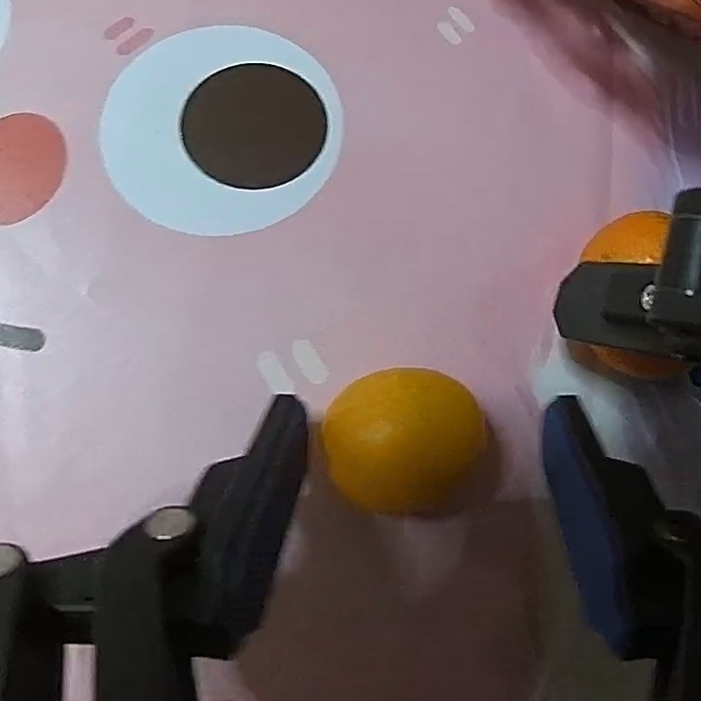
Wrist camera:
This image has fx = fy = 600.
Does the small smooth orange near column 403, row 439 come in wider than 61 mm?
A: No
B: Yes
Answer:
A: No
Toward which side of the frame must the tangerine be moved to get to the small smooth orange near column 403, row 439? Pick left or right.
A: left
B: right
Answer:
A: left
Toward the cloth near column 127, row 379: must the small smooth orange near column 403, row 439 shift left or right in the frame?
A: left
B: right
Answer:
A: left
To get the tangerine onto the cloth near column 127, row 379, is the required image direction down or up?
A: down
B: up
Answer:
A: down
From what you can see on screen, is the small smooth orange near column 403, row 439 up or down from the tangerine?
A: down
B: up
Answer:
A: down
